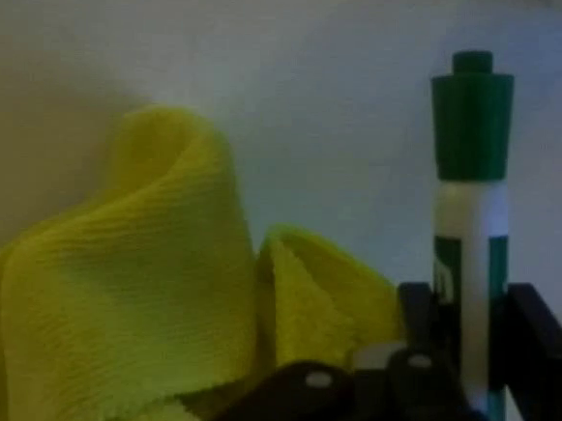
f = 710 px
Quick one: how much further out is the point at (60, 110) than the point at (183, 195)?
0.051 m
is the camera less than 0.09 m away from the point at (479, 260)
no
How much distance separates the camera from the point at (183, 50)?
0.233 m
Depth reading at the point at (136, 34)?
0.233 m
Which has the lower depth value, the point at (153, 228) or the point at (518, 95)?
the point at (153, 228)
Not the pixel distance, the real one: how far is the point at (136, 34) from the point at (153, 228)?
0.077 m
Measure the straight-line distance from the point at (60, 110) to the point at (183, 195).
0.075 m
